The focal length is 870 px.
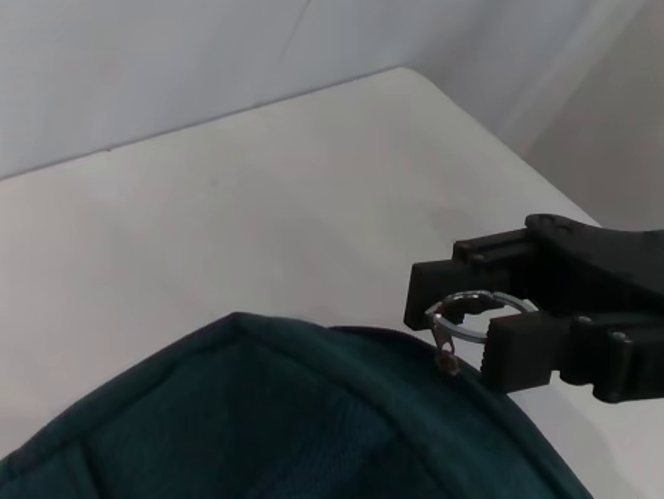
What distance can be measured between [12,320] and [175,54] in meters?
0.18

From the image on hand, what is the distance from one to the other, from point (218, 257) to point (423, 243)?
17.5 centimetres

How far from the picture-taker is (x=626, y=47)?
153.9 centimetres

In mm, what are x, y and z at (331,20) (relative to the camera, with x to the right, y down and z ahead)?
(-1, -165, 620)

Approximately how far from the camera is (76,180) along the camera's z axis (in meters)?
0.50

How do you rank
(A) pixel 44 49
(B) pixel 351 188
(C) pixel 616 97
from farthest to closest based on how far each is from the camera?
(C) pixel 616 97 → (B) pixel 351 188 → (A) pixel 44 49

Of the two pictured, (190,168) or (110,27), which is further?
(190,168)

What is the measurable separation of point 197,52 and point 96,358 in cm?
19.7

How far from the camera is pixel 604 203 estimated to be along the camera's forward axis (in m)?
1.68

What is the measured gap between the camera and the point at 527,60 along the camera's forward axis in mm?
1160

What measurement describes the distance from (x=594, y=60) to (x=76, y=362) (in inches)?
51.63

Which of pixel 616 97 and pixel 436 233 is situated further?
pixel 616 97

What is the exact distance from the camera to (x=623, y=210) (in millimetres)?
1670

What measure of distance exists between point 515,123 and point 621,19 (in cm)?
26.4

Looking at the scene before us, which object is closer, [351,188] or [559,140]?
[351,188]

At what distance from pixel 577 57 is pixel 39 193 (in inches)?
44.19

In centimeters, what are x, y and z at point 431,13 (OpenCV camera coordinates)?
(8.7, -20.8, 75.9)

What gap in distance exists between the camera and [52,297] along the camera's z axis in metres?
0.44

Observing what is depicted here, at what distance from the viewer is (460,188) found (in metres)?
0.70

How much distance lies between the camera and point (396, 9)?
695mm

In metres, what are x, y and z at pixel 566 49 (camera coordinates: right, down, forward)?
(0.350, -0.300, 1.286)

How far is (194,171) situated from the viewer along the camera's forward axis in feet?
1.81

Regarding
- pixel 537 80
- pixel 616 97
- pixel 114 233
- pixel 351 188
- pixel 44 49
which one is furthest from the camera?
pixel 616 97
